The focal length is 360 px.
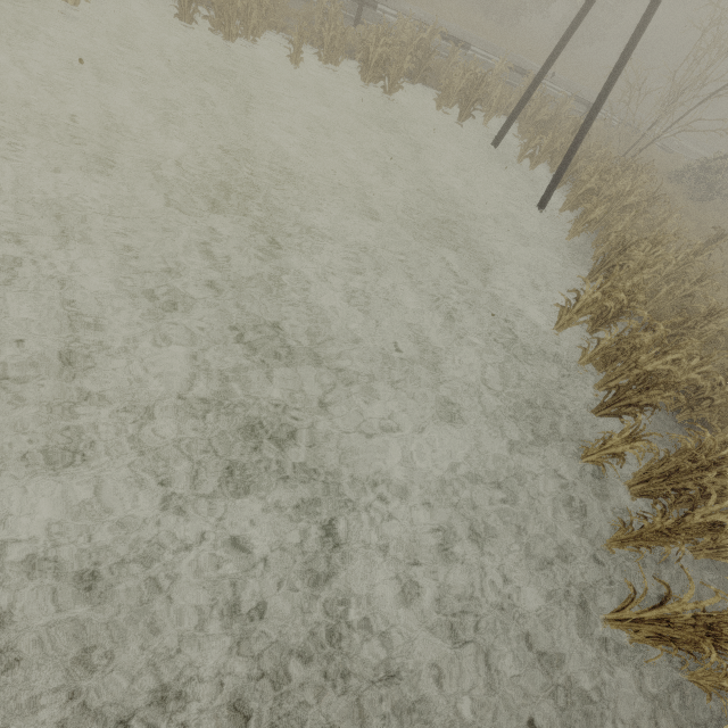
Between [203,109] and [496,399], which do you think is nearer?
[496,399]

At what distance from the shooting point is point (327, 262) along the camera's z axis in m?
7.25

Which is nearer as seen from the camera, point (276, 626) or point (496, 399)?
point (276, 626)

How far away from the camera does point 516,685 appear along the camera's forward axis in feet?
13.8

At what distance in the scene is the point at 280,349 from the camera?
5.70m

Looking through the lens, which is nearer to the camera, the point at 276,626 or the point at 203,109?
the point at 276,626

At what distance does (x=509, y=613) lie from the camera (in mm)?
4629

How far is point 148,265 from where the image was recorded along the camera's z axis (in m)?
5.77

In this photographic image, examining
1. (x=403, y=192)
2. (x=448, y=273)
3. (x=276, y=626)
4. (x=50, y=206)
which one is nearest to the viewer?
(x=276, y=626)

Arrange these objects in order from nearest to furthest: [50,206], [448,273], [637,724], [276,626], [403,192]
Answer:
[276,626] → [637,724] → [50,206] → [448,273] → [403,192]

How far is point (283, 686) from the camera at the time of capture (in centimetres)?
353

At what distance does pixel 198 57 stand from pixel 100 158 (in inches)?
234

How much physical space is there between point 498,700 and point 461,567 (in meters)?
1.32

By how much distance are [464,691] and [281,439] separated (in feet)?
11.5

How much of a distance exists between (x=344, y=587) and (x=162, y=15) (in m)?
15.7

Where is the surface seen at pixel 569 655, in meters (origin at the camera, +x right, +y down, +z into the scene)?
(2.59, 3.68, 4.59)

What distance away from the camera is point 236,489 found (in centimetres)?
436

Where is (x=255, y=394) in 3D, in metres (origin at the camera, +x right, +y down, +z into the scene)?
(-1.53, 0.43, 5.14)

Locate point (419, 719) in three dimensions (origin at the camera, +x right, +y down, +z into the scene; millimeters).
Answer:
(567, 3654, 3742)

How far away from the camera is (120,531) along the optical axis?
3.77m

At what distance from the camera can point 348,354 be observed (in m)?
6.11

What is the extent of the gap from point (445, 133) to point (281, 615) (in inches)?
600

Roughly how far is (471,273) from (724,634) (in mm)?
7136
